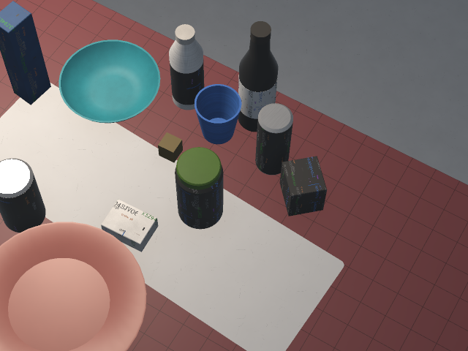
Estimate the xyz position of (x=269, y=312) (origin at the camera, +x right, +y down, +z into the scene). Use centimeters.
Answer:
(5.2, 20.3, 141.4)

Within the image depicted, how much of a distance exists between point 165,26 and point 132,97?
35.94 inches

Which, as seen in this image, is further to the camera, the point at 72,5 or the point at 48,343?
the point at 72,5

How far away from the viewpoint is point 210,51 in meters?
2.435

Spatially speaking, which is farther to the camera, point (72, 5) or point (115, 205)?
point (72, 5)

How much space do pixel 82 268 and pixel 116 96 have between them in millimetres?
315

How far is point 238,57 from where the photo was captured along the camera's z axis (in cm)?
242.6

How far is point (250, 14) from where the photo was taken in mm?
2495

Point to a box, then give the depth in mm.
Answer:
(23, 53), 1486 mm

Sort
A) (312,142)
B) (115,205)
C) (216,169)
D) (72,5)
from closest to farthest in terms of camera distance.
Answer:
(216,169)
(115,205)
(312,142)
(72,5)

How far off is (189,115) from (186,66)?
0.121 m

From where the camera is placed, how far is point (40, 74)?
5.123 ft

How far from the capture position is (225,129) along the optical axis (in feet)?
4.955

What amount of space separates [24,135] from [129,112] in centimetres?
17.6

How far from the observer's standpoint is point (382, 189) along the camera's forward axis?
152.0 centimetres

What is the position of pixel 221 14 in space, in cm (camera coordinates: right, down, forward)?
(-3.1, -41.9, 249.4)

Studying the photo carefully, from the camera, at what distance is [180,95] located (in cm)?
155.7

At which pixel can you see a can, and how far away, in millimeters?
(273, 137), 1428 millimeters

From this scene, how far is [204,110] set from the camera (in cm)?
154.7
